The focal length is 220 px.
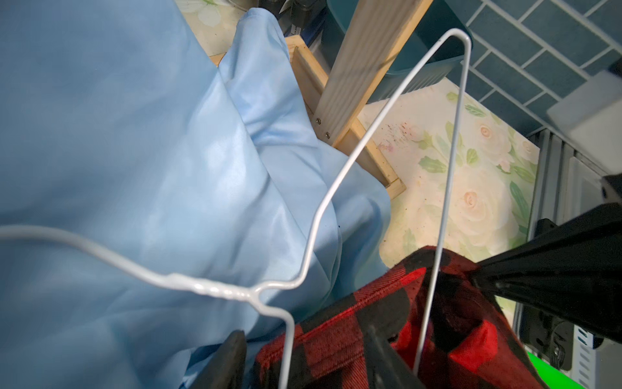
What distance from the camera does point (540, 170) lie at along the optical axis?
418mm

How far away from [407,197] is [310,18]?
0.933ft

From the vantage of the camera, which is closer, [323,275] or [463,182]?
[323,275]

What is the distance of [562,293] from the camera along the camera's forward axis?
128 millimetres

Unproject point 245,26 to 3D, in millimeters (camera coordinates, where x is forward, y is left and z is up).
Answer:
(214, 58, 167)

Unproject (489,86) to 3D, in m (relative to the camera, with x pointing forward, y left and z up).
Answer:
(0.456, -0.388, 0.237)

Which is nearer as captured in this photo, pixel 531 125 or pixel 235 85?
pixel 235 85

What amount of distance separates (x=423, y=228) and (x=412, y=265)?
205mm

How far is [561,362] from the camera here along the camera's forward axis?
0.289 meters

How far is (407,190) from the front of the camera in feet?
1.057

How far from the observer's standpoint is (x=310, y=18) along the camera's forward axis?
0.320 m

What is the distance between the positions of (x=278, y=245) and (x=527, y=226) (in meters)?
0.452

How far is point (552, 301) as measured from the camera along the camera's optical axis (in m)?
0.131

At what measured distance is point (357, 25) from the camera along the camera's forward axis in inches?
6.72

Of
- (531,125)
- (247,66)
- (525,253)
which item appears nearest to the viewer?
(525,253)

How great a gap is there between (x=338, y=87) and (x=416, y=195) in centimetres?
19.6

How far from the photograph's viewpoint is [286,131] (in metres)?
0.241

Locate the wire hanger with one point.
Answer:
(216, 289)
